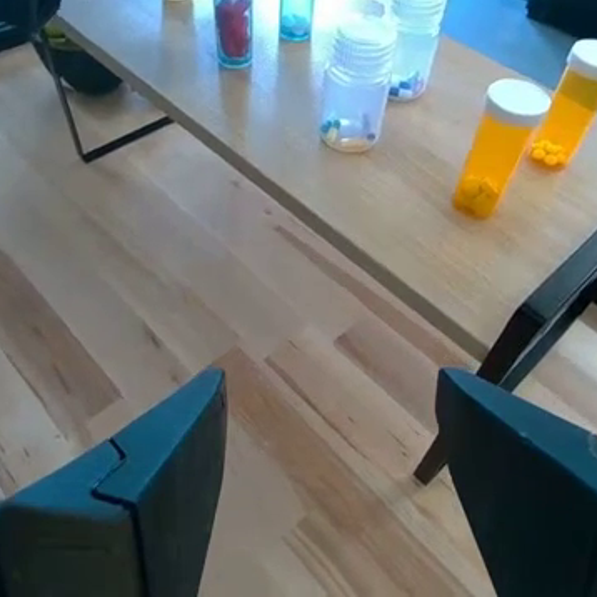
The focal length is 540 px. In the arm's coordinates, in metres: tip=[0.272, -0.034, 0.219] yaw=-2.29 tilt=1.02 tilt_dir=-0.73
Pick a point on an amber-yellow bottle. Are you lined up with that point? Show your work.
Amber-yellow bottle: pixel (517, 102)
Going straight down, the gripper lands at: (303, 594)
Gap right in the picture ≈ 0.084 m
Gap up in the picture ≈ 0.150 m
Picture right, in the arm's axes = (cos(yaw), sin(yaw)) = (cos(-2.29), sin(-2.29)) = (-0.659, -0.752)
Picture up, in the arm's axes = (-sin(yaw), cos(yaw)) = (0.752, -0.659)
Move = gap right * picture right + gap up * picture up = 0.084 * (-0.659, -0.752) + 0.150 * (0.752, -0.659) = (0.057, -0.162) m
New position = tip + move = (0.272, -0.034) + (0.057, -0.162) = (0.329, -0.196) m
Length of the move = sqrt(0.057^2 + (-0.162)^2) = 0.172 m
Lined up (within 0.02 m)? 0.172 >= 0.02, so no
